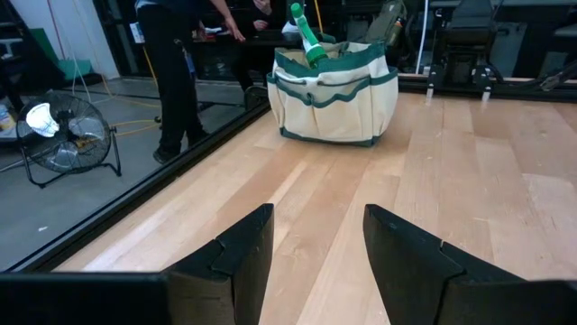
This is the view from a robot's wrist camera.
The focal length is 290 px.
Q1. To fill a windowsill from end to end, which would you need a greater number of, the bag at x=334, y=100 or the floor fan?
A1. the bag

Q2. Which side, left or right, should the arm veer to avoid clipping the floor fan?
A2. right

